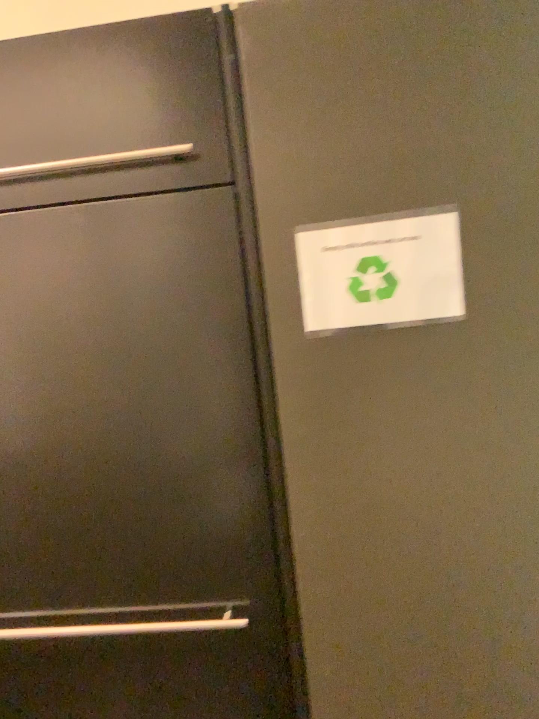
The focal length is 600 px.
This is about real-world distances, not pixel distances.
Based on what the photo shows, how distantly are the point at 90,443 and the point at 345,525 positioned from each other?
0.39m

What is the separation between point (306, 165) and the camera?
0.79 metres

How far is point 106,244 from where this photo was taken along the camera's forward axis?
828mm

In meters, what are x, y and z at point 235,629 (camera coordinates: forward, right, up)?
(0.89, -0.05, -0.41)

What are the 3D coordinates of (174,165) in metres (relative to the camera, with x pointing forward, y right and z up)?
(0.81, -0.13, 0.25)

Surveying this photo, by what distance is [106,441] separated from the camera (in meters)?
0.86

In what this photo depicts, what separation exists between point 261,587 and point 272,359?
338 mm

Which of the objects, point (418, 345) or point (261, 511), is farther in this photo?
point (261, 511)

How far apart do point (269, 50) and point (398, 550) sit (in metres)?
0.71

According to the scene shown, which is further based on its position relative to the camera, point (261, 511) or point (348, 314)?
point (261, 511)

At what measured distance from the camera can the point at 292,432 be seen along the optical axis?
0.84 meters

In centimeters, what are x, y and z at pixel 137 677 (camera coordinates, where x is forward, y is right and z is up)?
(92, -20, -50)

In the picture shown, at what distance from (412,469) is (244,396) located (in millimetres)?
256

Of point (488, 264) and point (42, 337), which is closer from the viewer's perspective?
point (488, 264)

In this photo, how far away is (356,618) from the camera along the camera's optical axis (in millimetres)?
868

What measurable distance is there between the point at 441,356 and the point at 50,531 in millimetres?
625

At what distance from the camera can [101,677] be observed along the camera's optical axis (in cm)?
93

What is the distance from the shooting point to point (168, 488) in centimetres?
86

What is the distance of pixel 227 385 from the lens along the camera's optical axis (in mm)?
839

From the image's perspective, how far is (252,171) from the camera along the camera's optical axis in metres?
0.80

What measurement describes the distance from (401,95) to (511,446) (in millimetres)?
490
